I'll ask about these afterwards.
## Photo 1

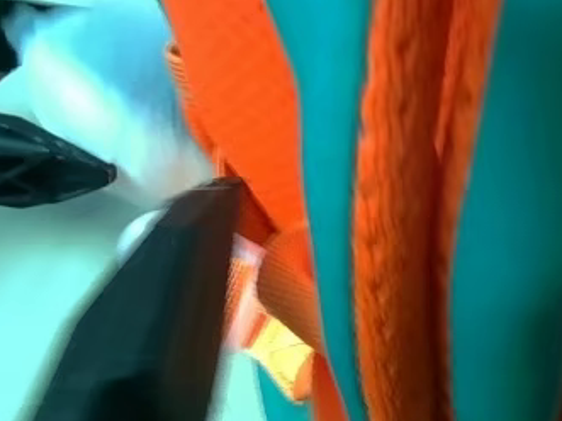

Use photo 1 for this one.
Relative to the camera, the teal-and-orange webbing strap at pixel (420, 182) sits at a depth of 0.070 m.
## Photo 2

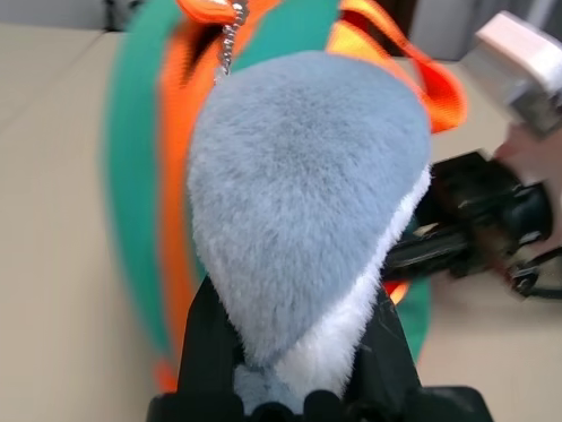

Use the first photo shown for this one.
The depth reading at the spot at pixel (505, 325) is 0.079 m.
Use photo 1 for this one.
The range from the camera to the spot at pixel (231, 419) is 0.237 m.
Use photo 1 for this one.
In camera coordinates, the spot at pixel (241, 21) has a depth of 0.122 m.
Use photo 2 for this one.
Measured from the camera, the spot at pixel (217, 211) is 0.092 m away.
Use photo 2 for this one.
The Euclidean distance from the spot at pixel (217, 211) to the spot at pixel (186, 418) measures 0.042 m.
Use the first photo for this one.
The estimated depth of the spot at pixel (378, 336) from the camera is 0.082 m.
